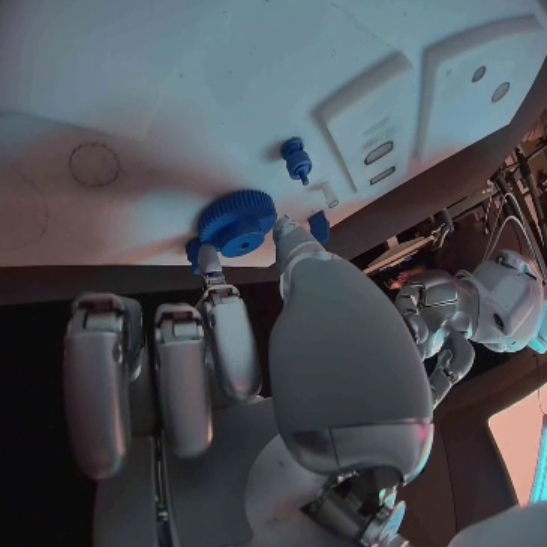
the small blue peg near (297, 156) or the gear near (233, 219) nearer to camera small blue peg
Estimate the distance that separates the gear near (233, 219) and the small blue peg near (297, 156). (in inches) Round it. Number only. 2
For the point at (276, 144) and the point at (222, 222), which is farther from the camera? point at (222, 222)
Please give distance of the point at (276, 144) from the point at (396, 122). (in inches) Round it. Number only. 3
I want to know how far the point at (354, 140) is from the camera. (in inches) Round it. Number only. 4
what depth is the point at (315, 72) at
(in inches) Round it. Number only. 3
